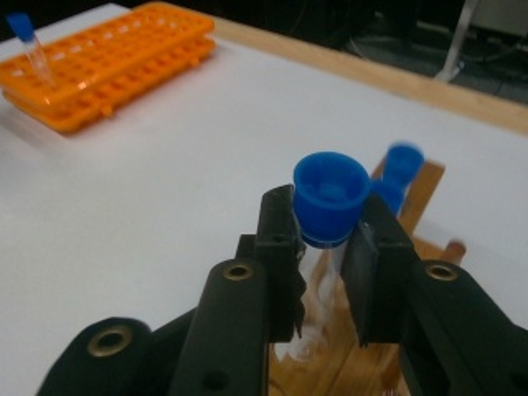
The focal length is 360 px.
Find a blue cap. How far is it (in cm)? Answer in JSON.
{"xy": [330, 177], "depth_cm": 8.9}
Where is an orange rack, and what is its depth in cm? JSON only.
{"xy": [119, 56], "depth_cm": 40.6}
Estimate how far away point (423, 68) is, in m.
1.732
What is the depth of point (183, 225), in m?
0.293
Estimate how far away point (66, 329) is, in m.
0.234
